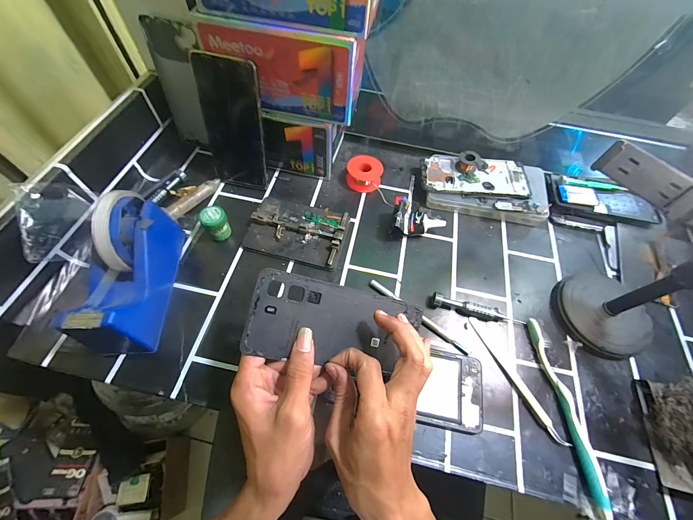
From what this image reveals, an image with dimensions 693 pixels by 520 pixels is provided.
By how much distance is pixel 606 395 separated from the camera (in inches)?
12.83

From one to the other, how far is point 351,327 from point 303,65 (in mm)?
288

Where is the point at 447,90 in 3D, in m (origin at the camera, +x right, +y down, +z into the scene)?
(0.141, -0.235, 0.408)

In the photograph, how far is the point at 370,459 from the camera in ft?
0.694

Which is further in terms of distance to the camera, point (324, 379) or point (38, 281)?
point (38, 281)

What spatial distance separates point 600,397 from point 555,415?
0.200 ft

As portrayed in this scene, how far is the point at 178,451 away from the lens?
0.816 m

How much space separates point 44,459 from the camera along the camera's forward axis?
0.749 metres

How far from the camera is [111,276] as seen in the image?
0.295 metres

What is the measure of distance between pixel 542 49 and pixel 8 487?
137.8 centimetres

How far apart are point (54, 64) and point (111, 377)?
0.747m

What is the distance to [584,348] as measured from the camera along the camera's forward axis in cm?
34.2

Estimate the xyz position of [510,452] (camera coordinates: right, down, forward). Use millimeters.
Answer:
(164, 193, 293)

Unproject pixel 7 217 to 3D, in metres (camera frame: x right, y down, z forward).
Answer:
(-0.331, -0.042, 0.287)

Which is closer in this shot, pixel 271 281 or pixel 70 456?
pixel 271 281

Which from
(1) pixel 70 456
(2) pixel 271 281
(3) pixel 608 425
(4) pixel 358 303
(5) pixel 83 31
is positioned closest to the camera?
(2) pixel 271 281

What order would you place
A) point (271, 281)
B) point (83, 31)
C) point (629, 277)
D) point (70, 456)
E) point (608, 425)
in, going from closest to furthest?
point (271, 281) → point (608, 425) → point (629, 277) → point (83, 31) → point (70, 456)

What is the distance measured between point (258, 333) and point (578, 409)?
1.127 ft

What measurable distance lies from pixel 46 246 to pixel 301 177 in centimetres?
31.4

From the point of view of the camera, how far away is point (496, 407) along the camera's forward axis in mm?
313

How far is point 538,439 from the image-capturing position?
11.77 inches

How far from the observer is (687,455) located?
10.96 inches

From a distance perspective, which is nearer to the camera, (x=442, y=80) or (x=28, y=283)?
(x=28, y=283)
